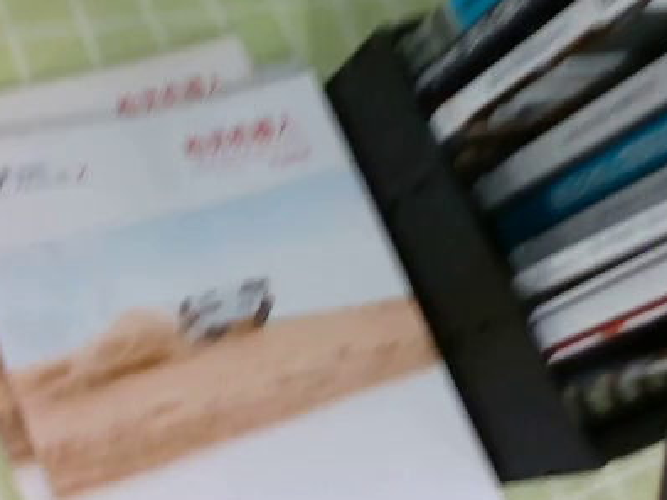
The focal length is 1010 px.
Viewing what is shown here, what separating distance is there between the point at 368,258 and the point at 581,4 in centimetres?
19.8

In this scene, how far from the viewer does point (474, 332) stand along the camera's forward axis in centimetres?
53.6

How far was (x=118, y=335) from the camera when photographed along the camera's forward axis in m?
0.496

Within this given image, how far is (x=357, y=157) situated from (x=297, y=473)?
7.40 inches

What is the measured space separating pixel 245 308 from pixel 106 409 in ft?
0.289

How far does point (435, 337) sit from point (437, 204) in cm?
8.1

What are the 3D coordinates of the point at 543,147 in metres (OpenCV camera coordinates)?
(0.108, -0.053, 0.524)

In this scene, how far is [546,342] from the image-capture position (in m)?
0.511

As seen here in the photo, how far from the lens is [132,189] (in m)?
0.523

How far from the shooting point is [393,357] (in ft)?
1.815

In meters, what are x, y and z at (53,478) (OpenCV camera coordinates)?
(-0.126, 0.103, 0.463)

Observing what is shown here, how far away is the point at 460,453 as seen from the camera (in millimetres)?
551

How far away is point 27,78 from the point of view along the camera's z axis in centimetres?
52.3

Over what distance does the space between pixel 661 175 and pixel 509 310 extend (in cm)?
9.8

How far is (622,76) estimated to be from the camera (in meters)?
0.472

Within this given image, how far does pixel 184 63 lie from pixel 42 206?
119 millimetres

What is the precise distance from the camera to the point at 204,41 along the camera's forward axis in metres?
0.575

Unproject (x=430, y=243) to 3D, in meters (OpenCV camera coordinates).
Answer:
(0.052, -0.004, 0.551)
